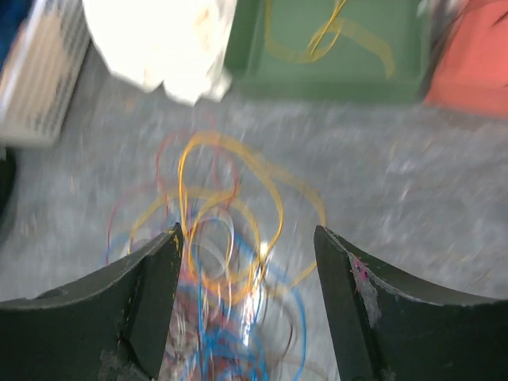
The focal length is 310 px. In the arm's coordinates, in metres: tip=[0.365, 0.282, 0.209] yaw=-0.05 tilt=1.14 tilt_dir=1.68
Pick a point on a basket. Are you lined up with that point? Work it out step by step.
Basket: at (40, 75)
Going straight down, the gripper lands at: (309, 254)
Error right in the picture: about -0.333 m
Error up in the picture: about 0.239 m
Picture right, in the arm's axes = (cos(yaw), sin(yaw)) = (cos(-0.05), sin(-0.05)) = (0.999, -0.050)
Picture up, in the arm's axes = (-sin(yaw), cos(yaw)) = (0.050, 0.999)
Move = error right * picture right + error up * picture up = -0.333 * (0.999, -0.050) + 0.239 * (0.050, 0.999) = (-0.321, 0.255) m
Target = tip + move = (0.365, 0.282) + (-0.321, 0.255) = (0.044, 0.537) m
Distance to move = sqrt((-0.321)^2 + 0.255^2) = 0.410 m
Lined up (within 0.02 m)? 0.410 >= 0.02, so no
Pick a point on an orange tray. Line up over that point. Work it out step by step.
Orange tray: at (470, 79)
Going straight down, the gripper lands at: (309, 254)
Error right in the picture: about 0.150 m
Error up in the picture: about 0.136 m
Picture right, in the arm's axes = (cos(yaw), sin(yaw)) = (cos(-0.05), sin(-0.05)) = (0.999, -0.050)
Picture up, in the arm's axes = (-sin(yaw), cos(yaw)) = (0.050, 0.999)
Move = error right * picture right + error up * picture up = 0.150 * (0.999, -0.050) + 0.136 * (0.050, 0.999) = (0.157, 0.128) m
Target = tip + move = (0.365, 0.282) + (0.157, 0.128) = (0.522, 0.410) m
Distance to move = sqrt(0.157^2 + 0.128^2) = 0.203 m
Lined up already (within 0.02 m)? 0.203 >= 0.02, so no
